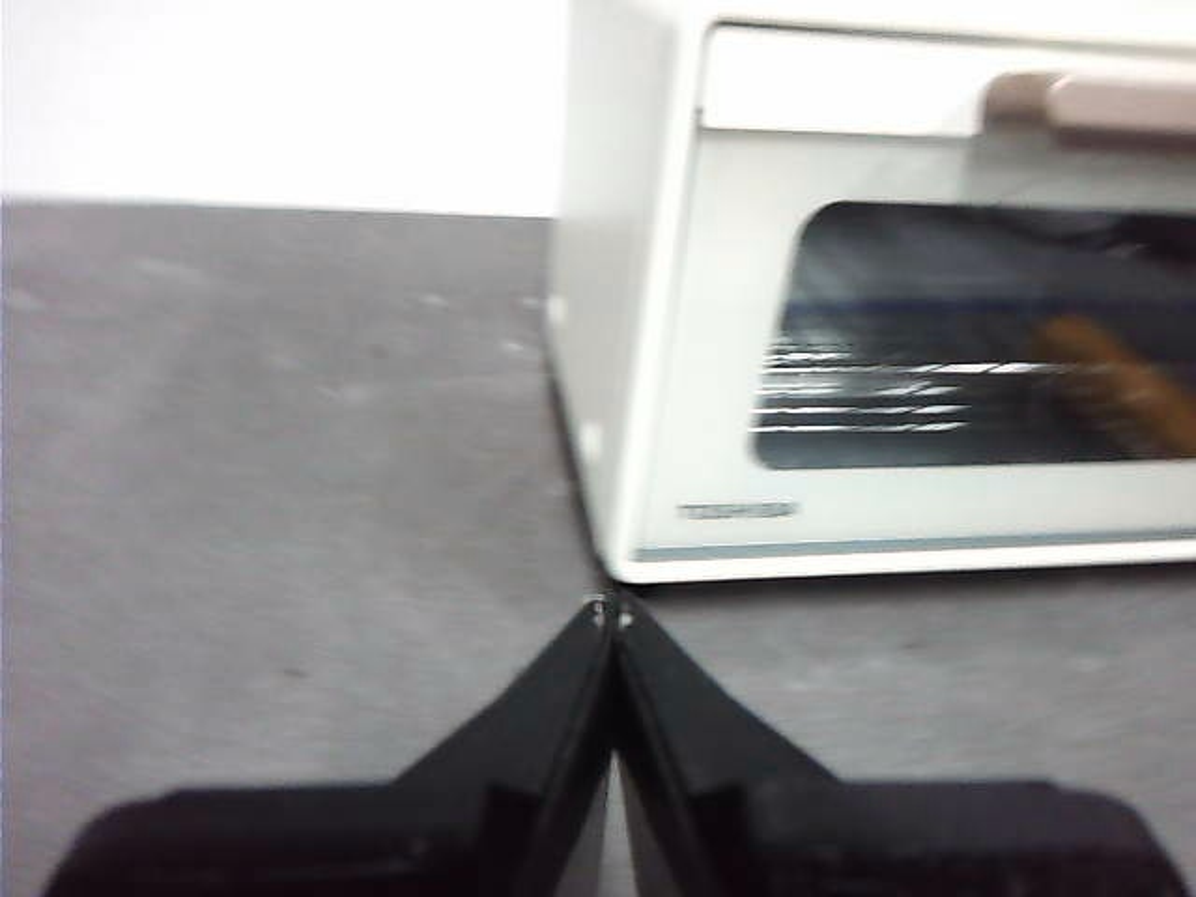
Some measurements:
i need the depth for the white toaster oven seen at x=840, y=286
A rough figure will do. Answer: 24 centimetres
